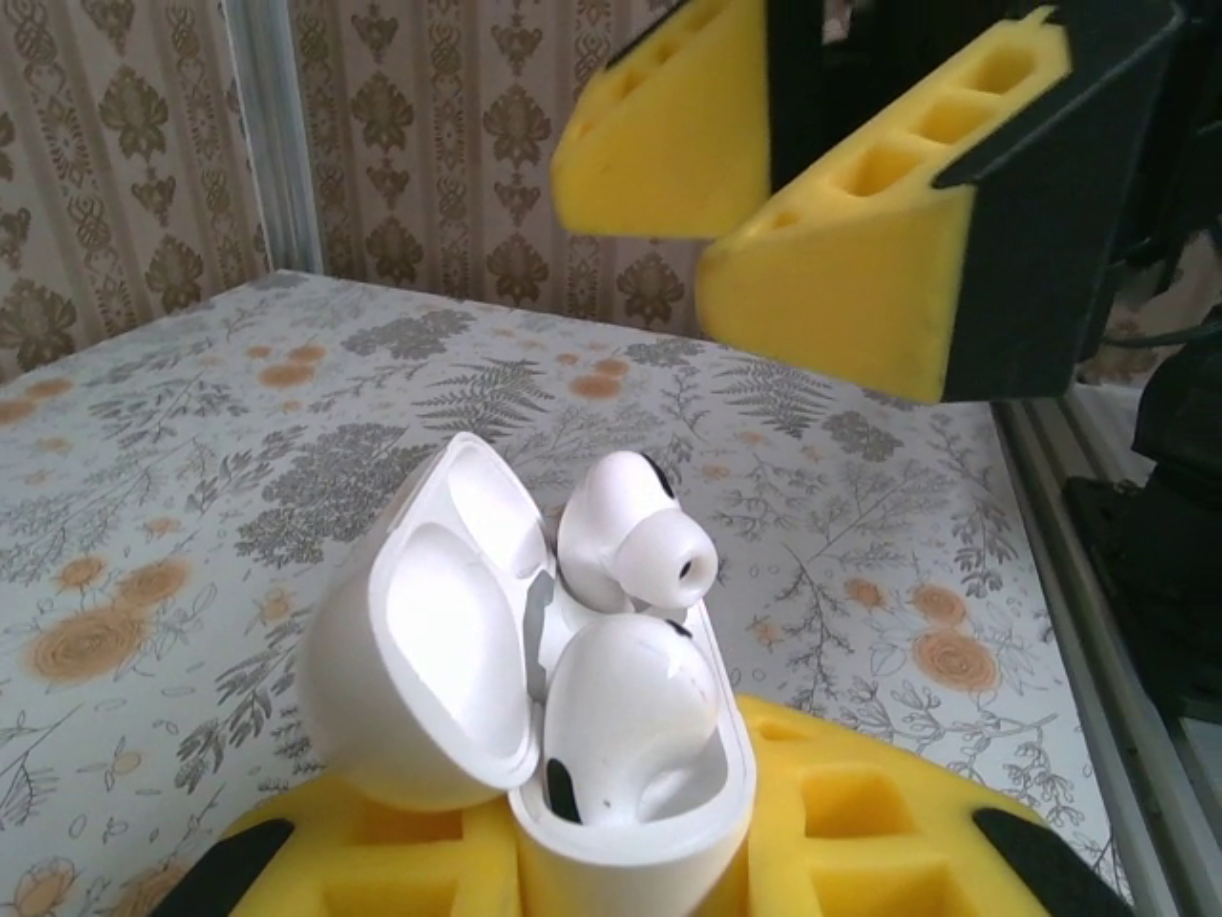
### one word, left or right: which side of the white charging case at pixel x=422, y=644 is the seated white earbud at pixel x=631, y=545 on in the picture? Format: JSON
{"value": "right"}

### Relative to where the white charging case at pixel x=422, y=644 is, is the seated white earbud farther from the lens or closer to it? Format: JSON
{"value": "farther"}

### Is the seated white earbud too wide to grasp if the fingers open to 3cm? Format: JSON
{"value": false}

